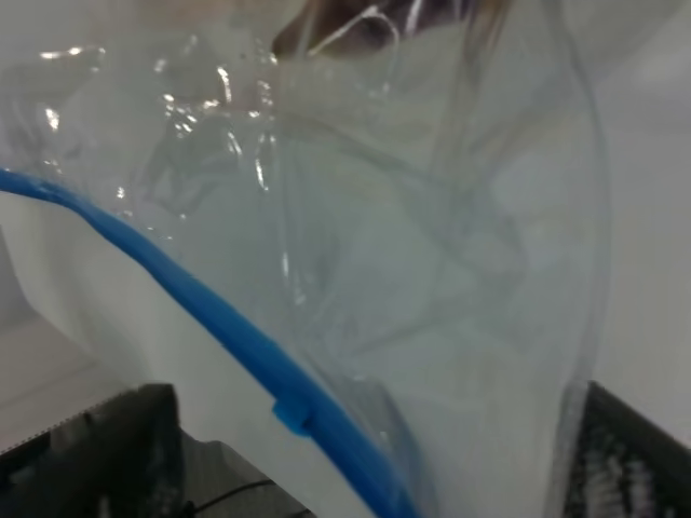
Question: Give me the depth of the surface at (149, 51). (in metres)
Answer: Around 0.340 metres.

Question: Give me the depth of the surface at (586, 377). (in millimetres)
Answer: Somewhere near 211 millimetres.

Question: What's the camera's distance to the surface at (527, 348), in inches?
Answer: I'd estimate 8.8 inches.

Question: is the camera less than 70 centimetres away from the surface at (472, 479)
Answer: yep

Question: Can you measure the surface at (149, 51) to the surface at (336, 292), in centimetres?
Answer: roughly 16.4 centimetres

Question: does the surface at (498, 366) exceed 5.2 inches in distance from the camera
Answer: yep

